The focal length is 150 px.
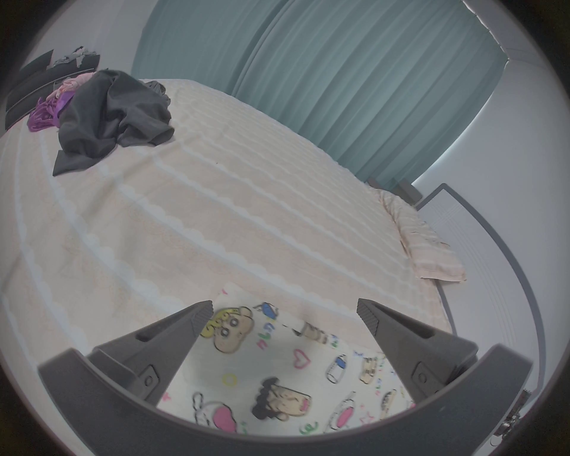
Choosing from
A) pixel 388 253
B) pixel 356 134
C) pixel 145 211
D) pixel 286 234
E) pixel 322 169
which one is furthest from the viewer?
pixel 356 134

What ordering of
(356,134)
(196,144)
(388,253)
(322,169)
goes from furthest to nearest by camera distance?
(356,134) → (322,169) → (388,253) → (196,144)

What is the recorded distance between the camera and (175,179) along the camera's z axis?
0.639 ft

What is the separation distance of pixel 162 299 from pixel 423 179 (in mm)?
1728

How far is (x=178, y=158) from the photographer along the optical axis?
0.733 ft

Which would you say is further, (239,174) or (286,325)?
(239,174)

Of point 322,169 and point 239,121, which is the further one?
point 322,169

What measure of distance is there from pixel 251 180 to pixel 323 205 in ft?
0.626

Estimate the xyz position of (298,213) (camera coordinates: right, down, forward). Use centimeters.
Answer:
(2.8, -3.0, 30.5)

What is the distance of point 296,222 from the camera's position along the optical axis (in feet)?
0.923

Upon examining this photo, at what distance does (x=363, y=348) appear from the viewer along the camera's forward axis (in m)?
0.174

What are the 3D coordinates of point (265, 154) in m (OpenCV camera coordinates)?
(-0.054, -0.208, 0.409)

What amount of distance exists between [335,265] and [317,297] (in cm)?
8.1

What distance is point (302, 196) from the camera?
0.358 meters

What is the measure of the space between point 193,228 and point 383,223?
711 mm

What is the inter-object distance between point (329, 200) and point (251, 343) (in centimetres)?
39.3

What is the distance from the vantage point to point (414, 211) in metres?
0.870

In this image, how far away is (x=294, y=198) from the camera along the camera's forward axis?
33.5 centimetres

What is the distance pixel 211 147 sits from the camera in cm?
29.6

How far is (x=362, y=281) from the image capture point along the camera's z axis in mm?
273

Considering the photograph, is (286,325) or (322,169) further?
(322,169)

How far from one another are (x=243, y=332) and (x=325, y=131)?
1.327 m

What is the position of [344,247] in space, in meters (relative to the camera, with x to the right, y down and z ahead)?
(0.129, 0.042, 0.315)
